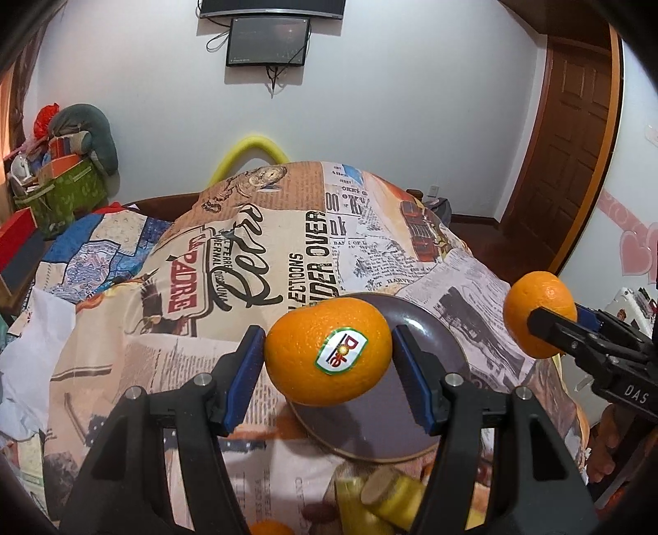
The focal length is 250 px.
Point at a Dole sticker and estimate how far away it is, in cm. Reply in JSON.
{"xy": [329, 350], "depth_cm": 9.0}
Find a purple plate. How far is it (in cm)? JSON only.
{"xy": [428, 342], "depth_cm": 26.9}
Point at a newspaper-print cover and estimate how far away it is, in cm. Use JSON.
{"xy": [263, 264], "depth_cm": 39.3}
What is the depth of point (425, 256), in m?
0.443
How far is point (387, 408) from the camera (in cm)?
21.0
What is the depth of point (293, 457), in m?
0.163
